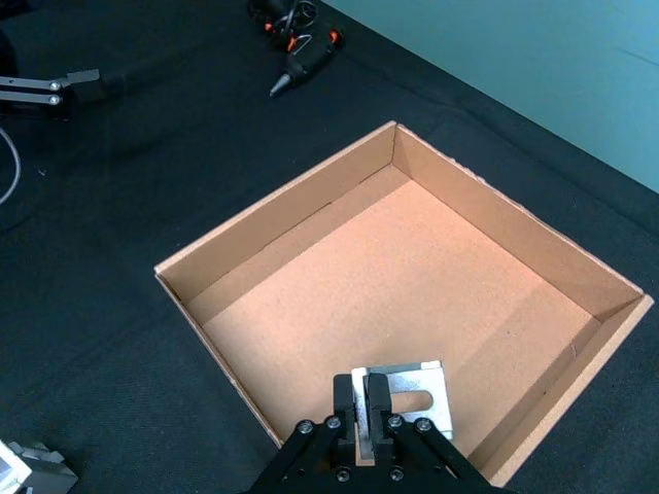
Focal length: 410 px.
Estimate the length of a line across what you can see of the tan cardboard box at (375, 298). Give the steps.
Real size ~ 20.1 cm
Endpoints: (257, 203), (544, 435)
Size in pixels = sqrt((544 - 257)**2 + (435 - 203)**2) = 369 px
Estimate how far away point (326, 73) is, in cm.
40.7
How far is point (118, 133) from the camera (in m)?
0.363
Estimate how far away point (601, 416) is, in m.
0.226
